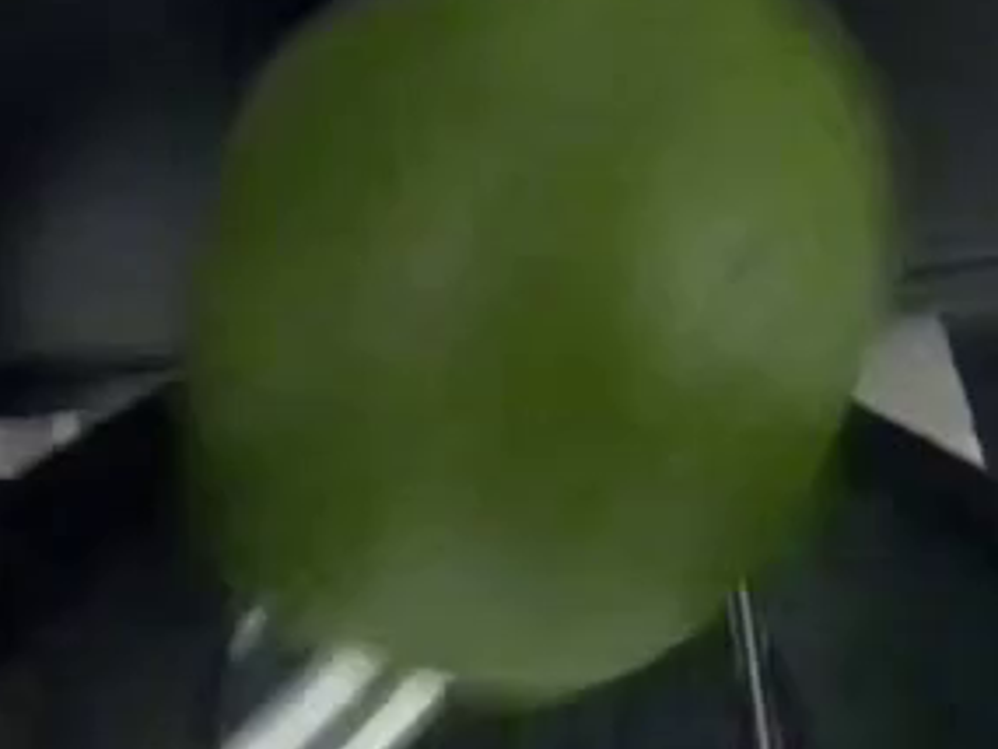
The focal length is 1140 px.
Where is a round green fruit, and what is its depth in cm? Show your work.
Location: (530, 299)
Edge pixels: (221, 196), (852, 385)
Apparent span = sqrt((852 - 221)^2 + (385 - 196)^2) = 659 px
Physical span: about 4.7 cm
Depth = focal length * physical span / apparent span = 1140 * 4.7 / 659 = 8.1 cm
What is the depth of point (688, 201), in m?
0.073
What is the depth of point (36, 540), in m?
0.069
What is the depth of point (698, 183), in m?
0.073
